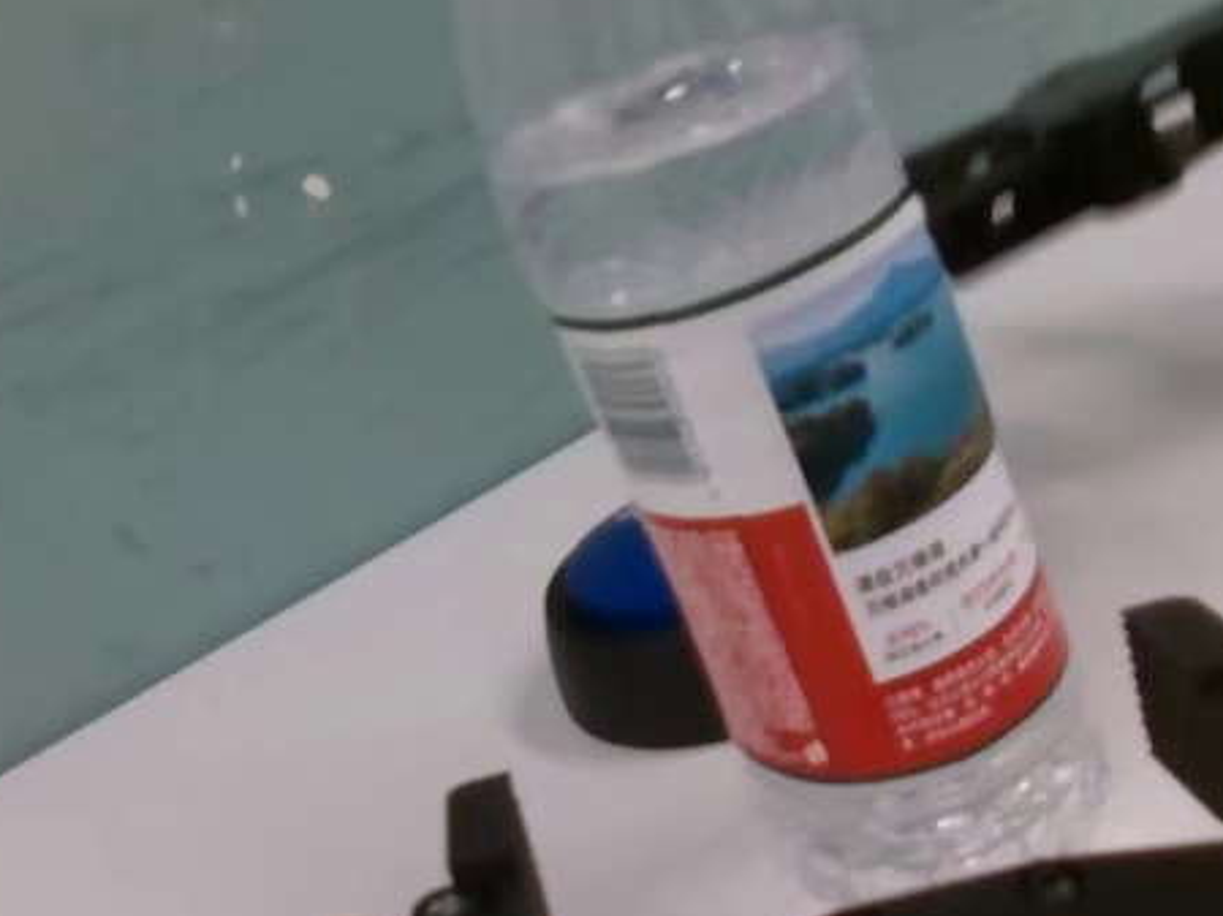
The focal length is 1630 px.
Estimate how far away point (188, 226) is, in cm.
52.3
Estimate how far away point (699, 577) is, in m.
0.276
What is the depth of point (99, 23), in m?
0.502
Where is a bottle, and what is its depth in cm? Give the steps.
Pixel: (718, 224)
Edges: (577, 373), (927, 237)
Span in the image = sqrt((927 - 577)^2 + (373 - 237)^2) = 375 px
Physical span: about 5.9 cm
Distance from the camera = focal length * physical span / span in the image = 1630 * 5.9 / 375 = 25.6 cm
